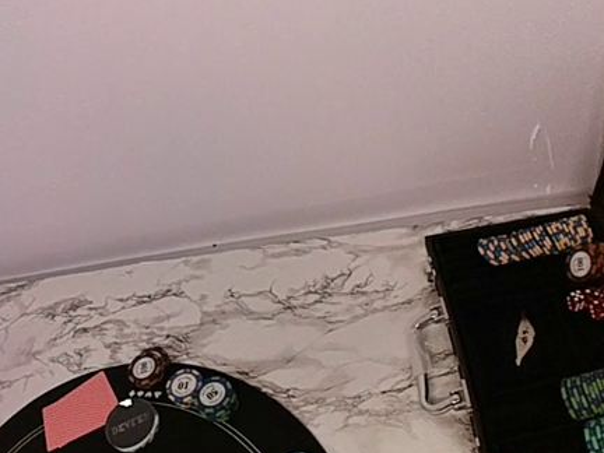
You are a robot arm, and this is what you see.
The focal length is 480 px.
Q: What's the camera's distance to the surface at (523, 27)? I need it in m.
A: 0.446
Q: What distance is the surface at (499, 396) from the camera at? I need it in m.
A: 0.371
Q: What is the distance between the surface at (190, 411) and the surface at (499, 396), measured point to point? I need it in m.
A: 0.294
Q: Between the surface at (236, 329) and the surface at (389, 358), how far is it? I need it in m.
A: 0.174
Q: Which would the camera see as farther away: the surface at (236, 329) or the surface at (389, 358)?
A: surface at (236, 329)
